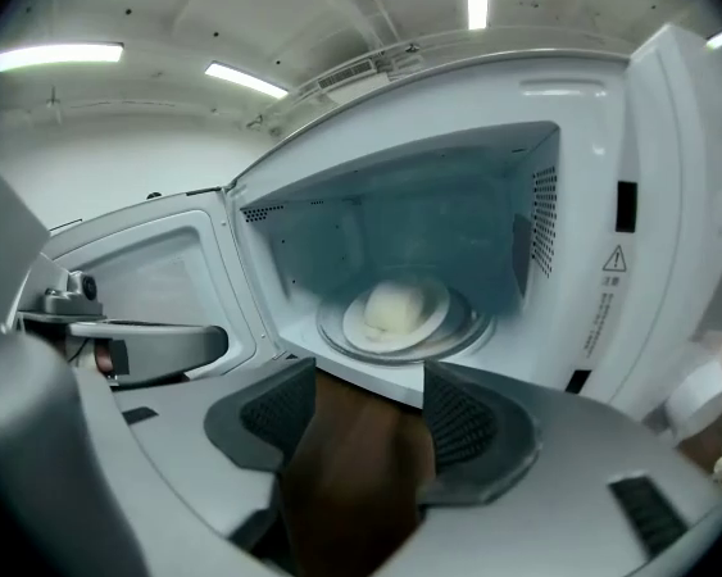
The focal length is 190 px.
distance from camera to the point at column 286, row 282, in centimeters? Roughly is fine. 29
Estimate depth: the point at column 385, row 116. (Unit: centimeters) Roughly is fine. 8
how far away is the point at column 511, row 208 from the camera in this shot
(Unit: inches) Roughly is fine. 9
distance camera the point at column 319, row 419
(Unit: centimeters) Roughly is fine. 19
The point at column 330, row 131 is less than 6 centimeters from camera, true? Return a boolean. False
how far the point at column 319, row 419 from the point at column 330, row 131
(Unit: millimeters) 258
